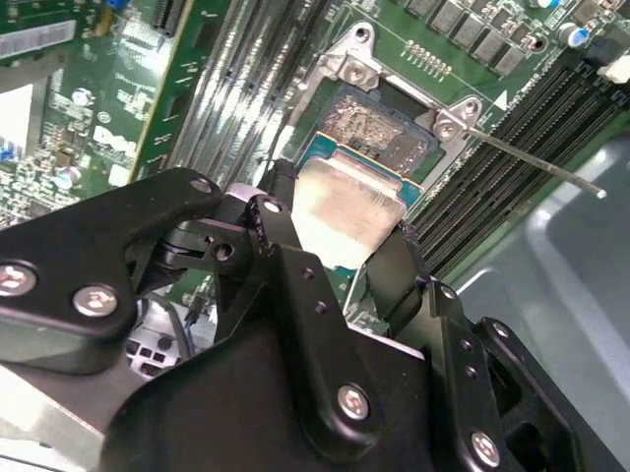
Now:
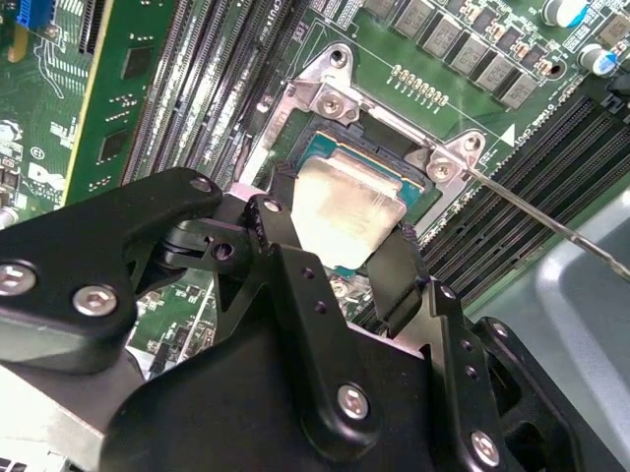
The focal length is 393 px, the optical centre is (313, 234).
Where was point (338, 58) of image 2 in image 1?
[361, 34]
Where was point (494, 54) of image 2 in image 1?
[489, 30]
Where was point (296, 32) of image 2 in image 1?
[329, 13]
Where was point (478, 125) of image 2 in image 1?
[476, 92]
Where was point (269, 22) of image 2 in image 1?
[307, 4]
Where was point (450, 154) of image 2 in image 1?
[452, 117]
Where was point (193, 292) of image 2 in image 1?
hidden
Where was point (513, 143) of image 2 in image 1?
[505, 107]
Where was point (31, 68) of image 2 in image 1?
[108, 43]
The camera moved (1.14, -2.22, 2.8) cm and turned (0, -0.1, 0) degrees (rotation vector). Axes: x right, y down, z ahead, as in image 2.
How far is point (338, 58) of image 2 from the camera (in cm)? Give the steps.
In image 1: (361, 34)
Lens distortion: small
Without the rotation = (361, 34) rotated by (0, 0.1, 0) degrees = (362, 34)
Parallax in x = 362 - 338 = 24 px
Pixels from centre = 362 - 313 = 49 px
Depth = (focal length * move right - pixels from centre * move ahead) / parallax = (393 * 1.14 - 49 * 2.8) / 24 = (448.02 - 137.2) / 24 = 310.82 / 24 = 13.0 cm
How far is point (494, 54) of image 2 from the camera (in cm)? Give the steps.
In image 1: (489, 30)
Lens distortion: small
Without the rotation = (489, 30) rotated by (0, 0.1, 0) degrees = (490, 30)
Parallax in y = 30 - 54 = -24 px
Pixels from centre = 30 - 234 = -204 px
Depth = (focal length * move down - pixels from centre * move ahead) / parallax = (393 * (-2.22) - (-204) * 2.8) / (-24) = (-872.46 - (-571.2)) / (-24) = -301.26 / (-24) = 12.6 cm
